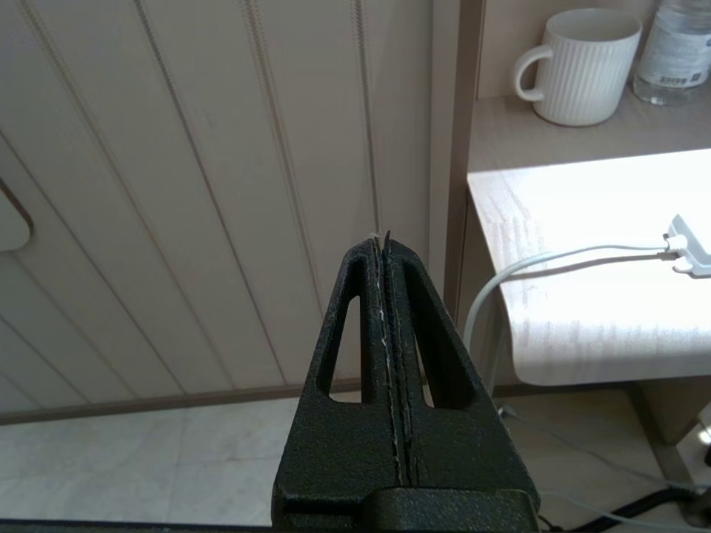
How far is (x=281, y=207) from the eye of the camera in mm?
832

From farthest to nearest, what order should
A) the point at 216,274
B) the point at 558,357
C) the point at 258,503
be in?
the point at 258,503, the point at 216,274, the point at 558,357

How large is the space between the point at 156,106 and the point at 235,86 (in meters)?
0.12

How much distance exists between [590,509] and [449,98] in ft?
3.15

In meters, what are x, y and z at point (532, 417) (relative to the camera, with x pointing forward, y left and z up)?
(1.185, -0.427, -0.362)

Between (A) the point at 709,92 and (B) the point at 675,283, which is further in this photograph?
(A) the point at 709,92

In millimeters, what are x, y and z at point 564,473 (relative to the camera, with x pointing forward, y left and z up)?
(1100, -467, -461)

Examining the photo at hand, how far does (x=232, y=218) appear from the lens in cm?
84.2

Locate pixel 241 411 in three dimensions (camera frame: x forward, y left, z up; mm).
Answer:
(1262, 291, -376)

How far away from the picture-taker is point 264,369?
3.953 ft

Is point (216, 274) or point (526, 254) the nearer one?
point (526, 254)

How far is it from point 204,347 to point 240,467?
303mm

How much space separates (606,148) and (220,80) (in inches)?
19.24

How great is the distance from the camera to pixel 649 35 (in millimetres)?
584

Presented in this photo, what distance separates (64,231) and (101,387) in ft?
1.80

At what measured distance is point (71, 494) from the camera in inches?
45.84

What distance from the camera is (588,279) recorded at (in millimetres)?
434

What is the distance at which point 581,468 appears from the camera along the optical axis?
1101 mm

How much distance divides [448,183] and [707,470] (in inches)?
39.30

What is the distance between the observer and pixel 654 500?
1.04 m

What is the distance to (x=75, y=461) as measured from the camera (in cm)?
122.3

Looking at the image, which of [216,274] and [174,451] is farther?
[174,451]

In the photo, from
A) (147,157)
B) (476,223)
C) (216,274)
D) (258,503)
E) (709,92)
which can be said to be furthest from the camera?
(258,503)
